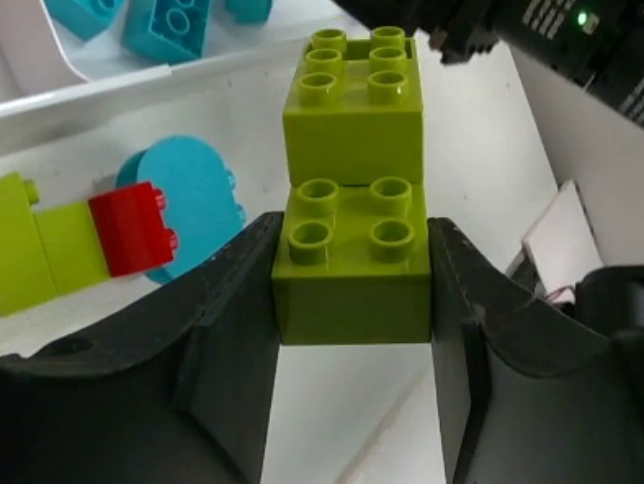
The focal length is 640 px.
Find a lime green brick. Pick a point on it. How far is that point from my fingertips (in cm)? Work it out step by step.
Where the fingertips would meet: pixel (365, 229), depth ≈ 14.9 cm
Lime green brick: pixel (352, 264), depth ≈ 12.7 cm
Ahead = object depth - fingertip depth = 12.7 - 14.9 = -2.2 cm
Right of the fingertips ≈ -0.2 cm
Down from the fingertips ≈ 0.5 cm
Total distance = sqrt(ahead^2 + right^2 + down^2) = sqrt((-2.2)^2 + (-0.2)^2 + 0.5^2) = 2.3 cm
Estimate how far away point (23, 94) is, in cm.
26.2
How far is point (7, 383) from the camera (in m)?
0.04
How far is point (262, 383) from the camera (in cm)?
11.4
